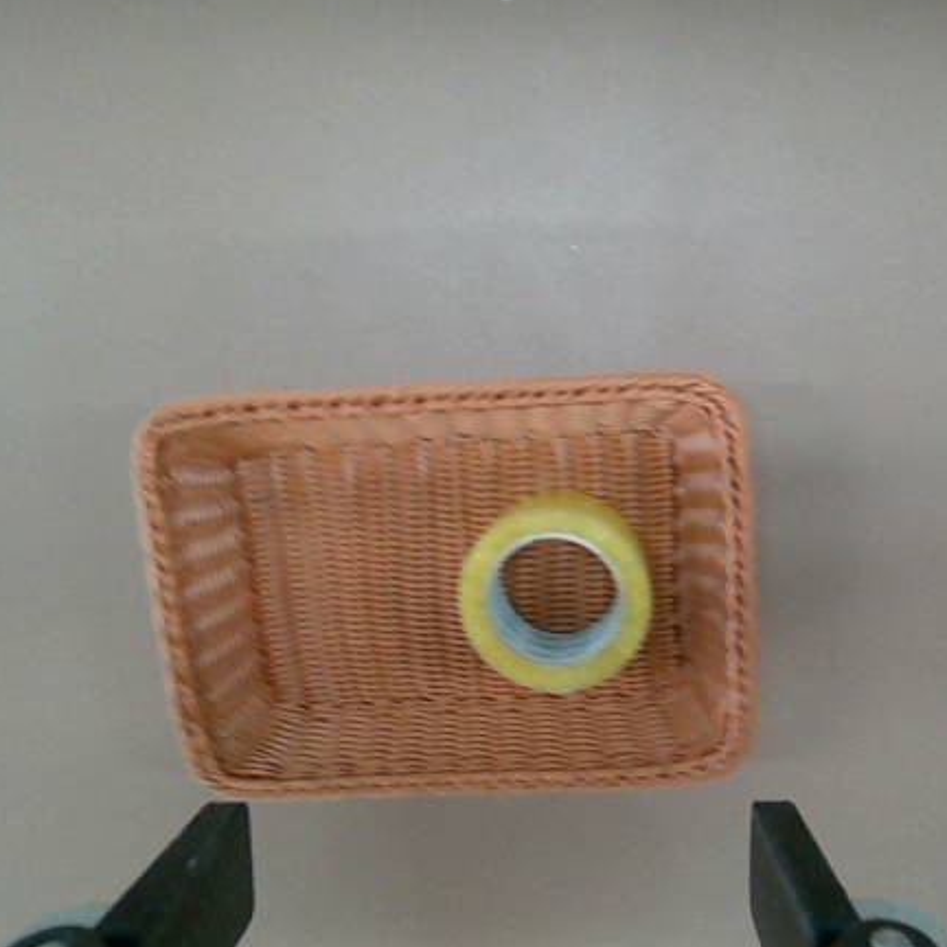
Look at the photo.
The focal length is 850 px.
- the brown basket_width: 242 millimeters
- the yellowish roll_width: 111 millimeters
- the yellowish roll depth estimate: 504 millimeters
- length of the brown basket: 345 millimeters
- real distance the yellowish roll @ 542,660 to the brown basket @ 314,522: 172 millimeters
